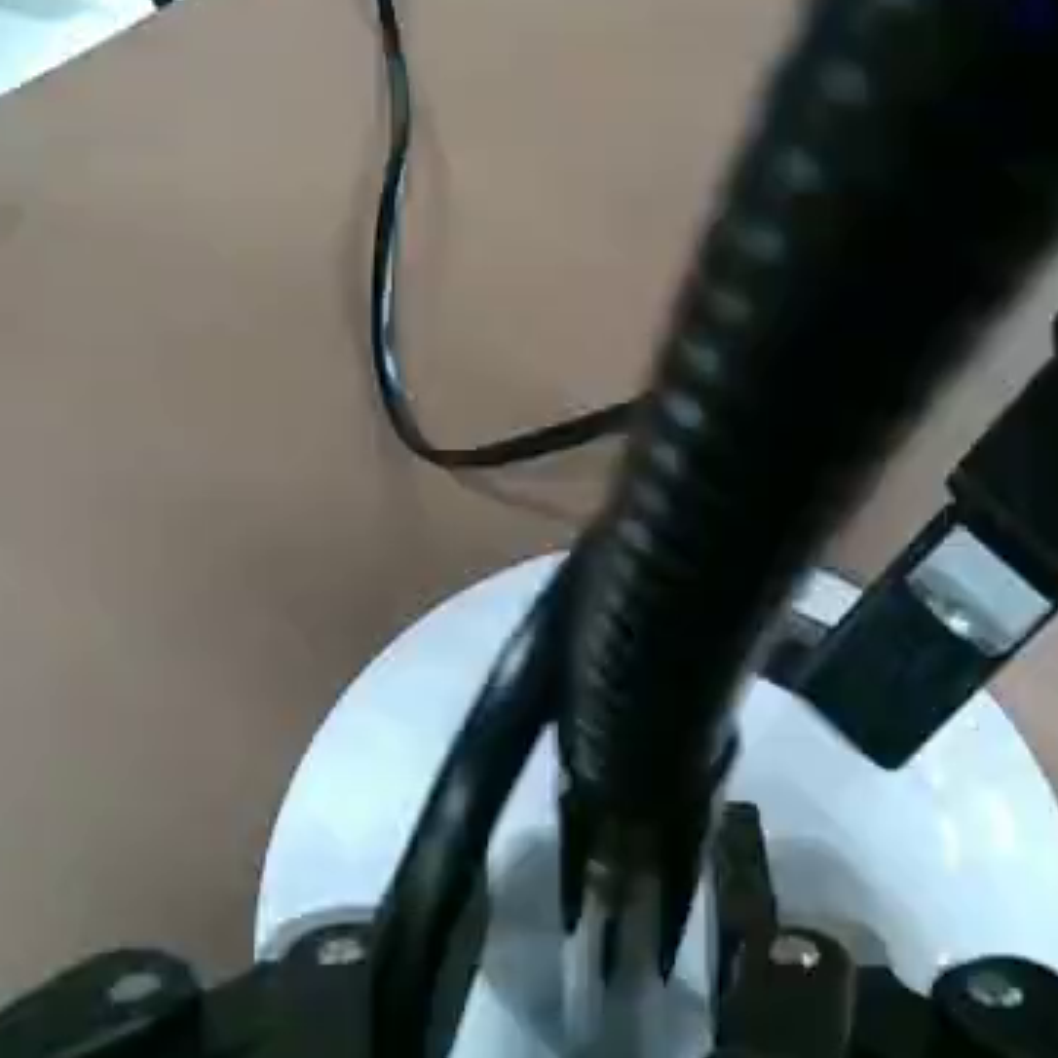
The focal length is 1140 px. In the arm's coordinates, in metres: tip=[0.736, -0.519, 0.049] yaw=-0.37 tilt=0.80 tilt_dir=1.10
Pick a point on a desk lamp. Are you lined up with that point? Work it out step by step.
Desk lamp: at (682, 764)
Spot straight below the gripper: (596, 857)
Offset right in the image ≈ 0.006 m
Offset up in the image ≈ -0.017 m, ignoring height (the point only appears above the landing spot because of the viewpoint)
Image right, in the arm's axes = (cos(yaw), sin(yaw)) = (cos(-0.37), sin(-0.37)) = (0.932, -0.362)
Image up, in the arm's axes = (-sin(yaw), cos(yaw)) = (0.362, 0.932)
Move = offset right · image right + offset up · image up = 0.006 · (0.932, -0.362) + (-0.017) · (0.362, 0.932) = (-0.001, -0.018) m
Target = tip + move = (0.736, -0.519) + (-0.001, -0.018) = (0.735, -0.537) m
Distance to move = √((-0.001)² + (-0.018)²) = 0.018 m
Lined up (within 0.02 m)? 0.018 < 0.02, so yes
